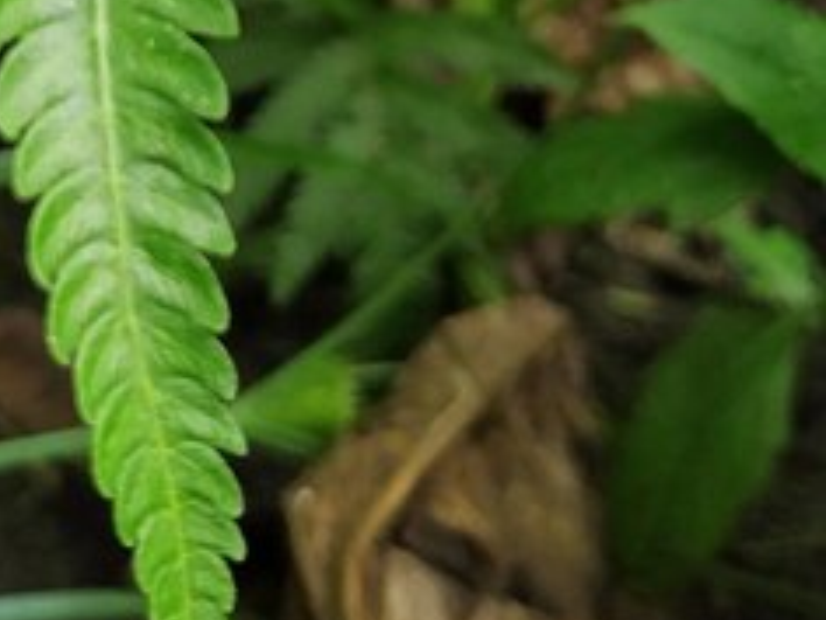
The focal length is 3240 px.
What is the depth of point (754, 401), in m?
0.402
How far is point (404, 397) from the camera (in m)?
0.427
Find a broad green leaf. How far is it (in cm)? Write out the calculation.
Pixel: (701, 439)
Edge pixels: (635, 579), (761, 313)
Apparent size = √((761 − 635)² + (579 − 313)²) = 294 px
Real size ≈ 3.7 cm
Distance from the camera = focal length × real size ÷ apparent size = 3240 × 3.7 ÷ 294 = 40.8 cm
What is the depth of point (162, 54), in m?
0.296
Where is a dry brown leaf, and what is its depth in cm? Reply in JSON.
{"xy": [19, 373], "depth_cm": 45.7}
